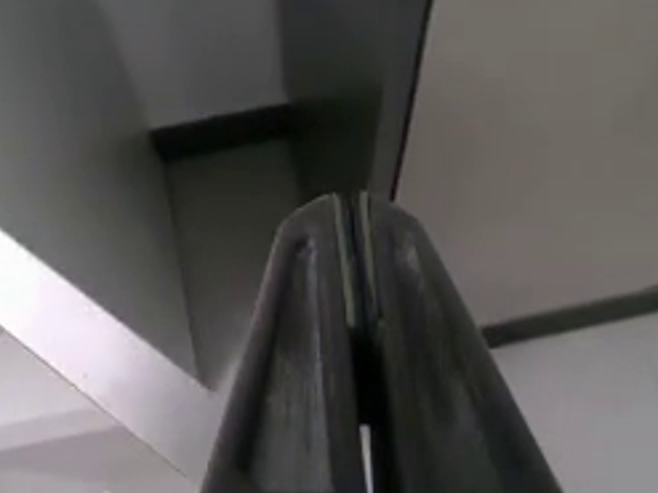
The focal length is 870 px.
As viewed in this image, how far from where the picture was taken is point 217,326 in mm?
1017

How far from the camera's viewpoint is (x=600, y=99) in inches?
15.13

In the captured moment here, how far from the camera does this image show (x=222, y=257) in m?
1.047

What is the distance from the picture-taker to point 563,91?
1.200 feet

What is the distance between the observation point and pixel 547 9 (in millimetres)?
299

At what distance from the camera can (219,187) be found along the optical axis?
106.1cm

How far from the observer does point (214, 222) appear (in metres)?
1.055

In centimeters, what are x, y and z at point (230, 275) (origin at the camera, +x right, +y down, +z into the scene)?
(-11.9, 3.5, 104.3)

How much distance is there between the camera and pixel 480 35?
305 millimetres

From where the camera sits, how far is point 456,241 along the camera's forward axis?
53.4 cm
